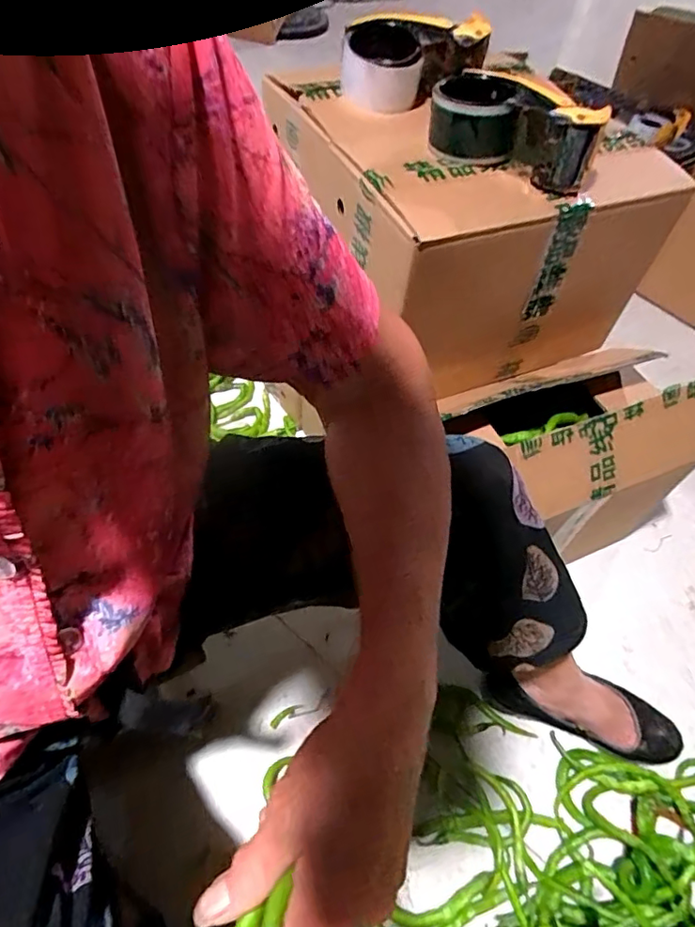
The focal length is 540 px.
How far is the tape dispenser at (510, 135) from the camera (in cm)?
52.5
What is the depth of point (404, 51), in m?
0.580
